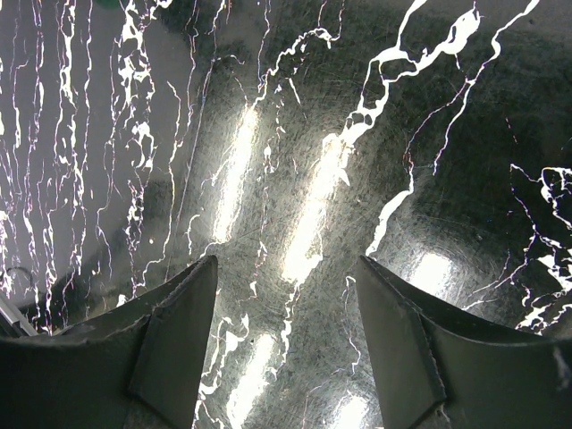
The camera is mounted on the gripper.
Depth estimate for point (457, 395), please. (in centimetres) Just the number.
6.1
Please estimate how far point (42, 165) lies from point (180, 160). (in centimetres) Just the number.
24.9
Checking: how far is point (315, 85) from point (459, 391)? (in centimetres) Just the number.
19.2
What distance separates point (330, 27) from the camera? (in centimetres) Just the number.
20.3
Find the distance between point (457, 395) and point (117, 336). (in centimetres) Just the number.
6.4
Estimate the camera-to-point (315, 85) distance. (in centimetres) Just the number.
21.5
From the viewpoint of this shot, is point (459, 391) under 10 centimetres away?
yes
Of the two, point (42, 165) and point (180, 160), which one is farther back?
point (42, 165)
